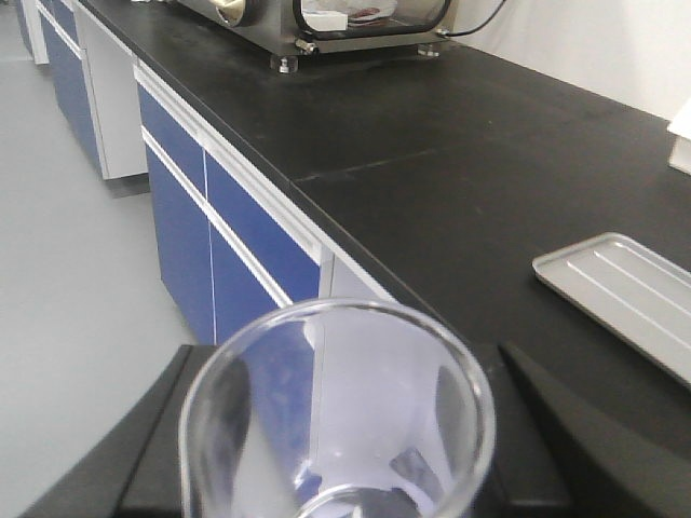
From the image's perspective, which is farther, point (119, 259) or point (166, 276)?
point (119, 259)

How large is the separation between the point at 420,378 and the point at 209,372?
0.139 feet

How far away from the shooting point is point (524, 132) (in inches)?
34.37

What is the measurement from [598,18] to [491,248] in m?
0.737

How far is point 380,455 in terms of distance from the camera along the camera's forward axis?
0.121 meters

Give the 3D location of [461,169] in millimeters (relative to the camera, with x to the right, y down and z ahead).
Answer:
(158, -100, 730)

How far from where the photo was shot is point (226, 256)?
1.008m

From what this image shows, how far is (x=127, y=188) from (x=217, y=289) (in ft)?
3.959

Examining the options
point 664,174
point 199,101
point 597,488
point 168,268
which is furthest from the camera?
point 168,268

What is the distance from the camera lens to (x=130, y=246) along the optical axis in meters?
1.794

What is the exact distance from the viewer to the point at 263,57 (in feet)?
3.573

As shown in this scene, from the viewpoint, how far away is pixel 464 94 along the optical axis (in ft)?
3.342

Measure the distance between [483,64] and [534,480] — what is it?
124.7 cm

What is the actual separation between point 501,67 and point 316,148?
648 millimetres

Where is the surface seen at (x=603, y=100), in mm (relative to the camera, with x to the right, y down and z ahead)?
(501, -277, 1051)

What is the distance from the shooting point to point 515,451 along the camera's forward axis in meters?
0.087

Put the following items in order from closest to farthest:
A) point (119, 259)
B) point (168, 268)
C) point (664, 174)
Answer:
point (664, 174) < point (168, 268) < point (119, 259)

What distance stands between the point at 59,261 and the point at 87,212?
31.1 centimetres

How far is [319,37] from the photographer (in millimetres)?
1001

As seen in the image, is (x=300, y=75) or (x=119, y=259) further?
(x=119, y=259)

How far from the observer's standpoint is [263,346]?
0.109 meters

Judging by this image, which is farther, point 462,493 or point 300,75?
point 300,75

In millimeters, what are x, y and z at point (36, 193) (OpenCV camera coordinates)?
(-1153, -185, 2016)
